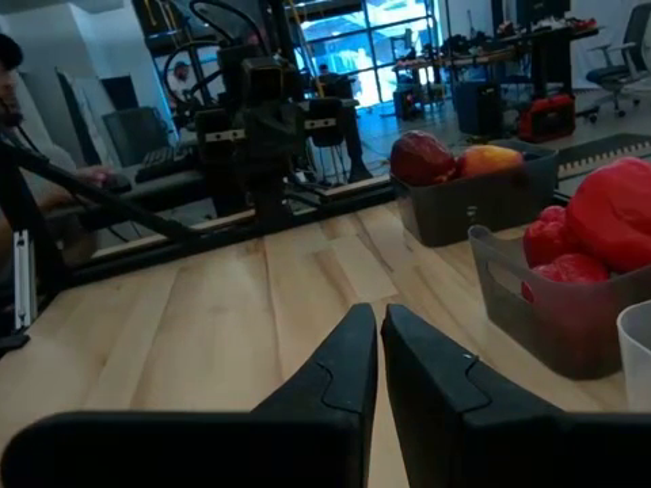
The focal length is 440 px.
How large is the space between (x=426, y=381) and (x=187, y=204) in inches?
41.96

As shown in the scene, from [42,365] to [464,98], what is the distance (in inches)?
173.33

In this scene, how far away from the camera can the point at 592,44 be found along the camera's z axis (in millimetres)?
4351

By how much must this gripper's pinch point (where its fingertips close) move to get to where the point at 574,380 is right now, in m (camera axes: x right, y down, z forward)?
(0.160, 0.076, 0.191)

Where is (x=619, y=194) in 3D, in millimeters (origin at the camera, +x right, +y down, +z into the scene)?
(195, -33, 285)

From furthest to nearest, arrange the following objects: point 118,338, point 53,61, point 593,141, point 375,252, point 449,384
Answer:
point 53,61 → point 593,141 → point 375,252 → point 118,338 → point 449,384

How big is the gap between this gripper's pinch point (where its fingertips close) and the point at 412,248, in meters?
0.46

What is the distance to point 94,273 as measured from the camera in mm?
707

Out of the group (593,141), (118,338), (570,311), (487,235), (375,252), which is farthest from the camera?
(593,141)

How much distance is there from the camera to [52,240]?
683 mm

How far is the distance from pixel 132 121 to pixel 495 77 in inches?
133.29

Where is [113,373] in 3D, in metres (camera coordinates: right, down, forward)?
(-0.213, 0.130, 0.447)

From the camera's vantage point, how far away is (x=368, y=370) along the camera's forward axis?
0.07 meters

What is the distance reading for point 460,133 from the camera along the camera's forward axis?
14.026ft

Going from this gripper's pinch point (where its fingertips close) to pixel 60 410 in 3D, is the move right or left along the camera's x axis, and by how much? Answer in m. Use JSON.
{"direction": "left", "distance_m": 0.257}

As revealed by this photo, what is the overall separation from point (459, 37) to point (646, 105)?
1.97 meters

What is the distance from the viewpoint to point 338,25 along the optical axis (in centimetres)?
435.4

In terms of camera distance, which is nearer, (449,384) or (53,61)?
(449,384)

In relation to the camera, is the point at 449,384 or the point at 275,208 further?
the point at 275,208

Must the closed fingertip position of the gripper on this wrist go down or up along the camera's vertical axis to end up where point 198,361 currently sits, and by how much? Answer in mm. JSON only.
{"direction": "down", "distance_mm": 95}

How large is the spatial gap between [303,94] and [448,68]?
440.6 cm

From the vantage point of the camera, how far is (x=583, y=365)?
0.29 meters

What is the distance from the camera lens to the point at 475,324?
1.263 ft

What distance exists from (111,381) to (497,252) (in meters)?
0.38

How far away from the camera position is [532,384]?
12.08 inches

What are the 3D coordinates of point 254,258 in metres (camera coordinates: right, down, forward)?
(-0.103, 0.021, 0.652)
